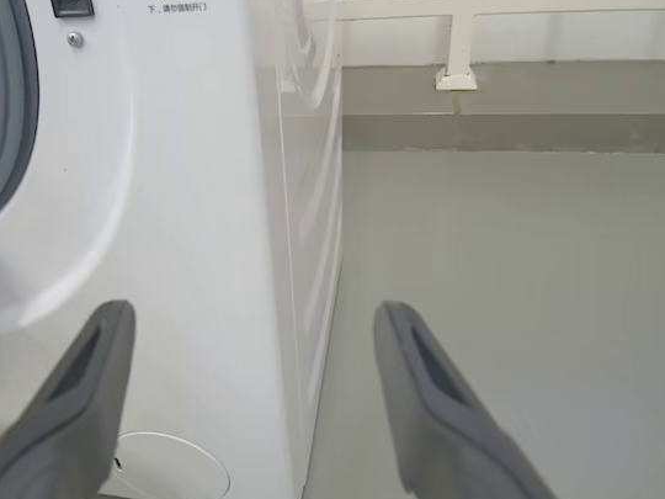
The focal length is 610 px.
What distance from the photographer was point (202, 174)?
12.10 inches

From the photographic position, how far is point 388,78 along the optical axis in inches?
45.31

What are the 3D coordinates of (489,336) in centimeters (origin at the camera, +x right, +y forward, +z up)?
(16.9, 71.5, -9.6)

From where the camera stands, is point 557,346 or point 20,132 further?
point 557,346

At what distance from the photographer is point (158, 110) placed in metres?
0.288

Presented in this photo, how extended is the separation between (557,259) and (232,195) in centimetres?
61.1

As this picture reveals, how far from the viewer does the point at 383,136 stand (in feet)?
3.455

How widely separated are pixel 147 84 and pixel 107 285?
0.458 feet

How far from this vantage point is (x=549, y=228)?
88.1cm

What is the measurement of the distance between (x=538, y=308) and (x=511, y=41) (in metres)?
0.617

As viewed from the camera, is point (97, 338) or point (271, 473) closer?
point (97, 338)

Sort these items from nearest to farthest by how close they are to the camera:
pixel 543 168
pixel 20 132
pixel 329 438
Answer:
pixel 20 132
pixel 329 438
pixel 543 168

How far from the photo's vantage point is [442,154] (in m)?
1.062

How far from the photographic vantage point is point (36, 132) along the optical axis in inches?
12.74

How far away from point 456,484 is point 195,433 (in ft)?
1.312

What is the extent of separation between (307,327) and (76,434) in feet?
1.402

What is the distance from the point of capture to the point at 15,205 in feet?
1.168

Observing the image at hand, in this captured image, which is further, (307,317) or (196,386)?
(307,317)

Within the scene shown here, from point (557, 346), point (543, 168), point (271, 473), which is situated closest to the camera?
point (271, 473)

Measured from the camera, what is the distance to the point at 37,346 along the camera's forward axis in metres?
0.409

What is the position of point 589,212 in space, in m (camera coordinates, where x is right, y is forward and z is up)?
(0.349, 0.908, 0.052)

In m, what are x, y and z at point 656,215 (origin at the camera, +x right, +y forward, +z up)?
(0.433, 0.898, 0.048)

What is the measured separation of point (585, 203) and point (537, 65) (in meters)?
0.385
